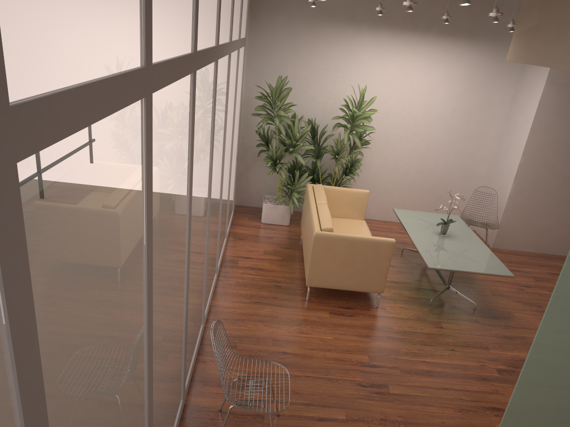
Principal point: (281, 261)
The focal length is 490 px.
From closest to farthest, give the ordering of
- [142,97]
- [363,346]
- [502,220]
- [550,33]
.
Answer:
[142,97]
[550,33]
[363,346]
[502,220]

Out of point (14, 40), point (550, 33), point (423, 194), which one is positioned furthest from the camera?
point (423, 194)

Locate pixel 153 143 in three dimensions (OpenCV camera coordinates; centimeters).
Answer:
(-50, -46, 193)

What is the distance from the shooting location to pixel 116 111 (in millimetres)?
1413

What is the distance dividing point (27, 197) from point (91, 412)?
791 mm

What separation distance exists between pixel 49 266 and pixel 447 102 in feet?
23.7

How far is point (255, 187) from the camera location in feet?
25.6

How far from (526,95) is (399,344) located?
14.4 feet

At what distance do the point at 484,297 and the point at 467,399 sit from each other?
2114 millimetres

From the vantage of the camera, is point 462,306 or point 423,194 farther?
point 423,194

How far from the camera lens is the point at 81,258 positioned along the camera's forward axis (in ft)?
4.18

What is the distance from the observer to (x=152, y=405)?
2.42 metres

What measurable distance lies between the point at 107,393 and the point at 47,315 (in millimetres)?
634

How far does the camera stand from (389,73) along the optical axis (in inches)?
278

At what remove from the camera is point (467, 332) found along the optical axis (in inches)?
203

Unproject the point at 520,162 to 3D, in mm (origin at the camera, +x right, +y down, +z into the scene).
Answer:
(3354, -1393, 6900)

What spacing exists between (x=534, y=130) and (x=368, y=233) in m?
2.78

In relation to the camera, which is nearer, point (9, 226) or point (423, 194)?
point (9, 226)

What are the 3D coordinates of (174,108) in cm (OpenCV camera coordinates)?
(-49, -71, 226)

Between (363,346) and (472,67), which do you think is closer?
(363,346)

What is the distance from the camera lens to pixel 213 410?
3722mm

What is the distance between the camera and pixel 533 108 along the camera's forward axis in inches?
263

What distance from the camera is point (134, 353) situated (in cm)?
196
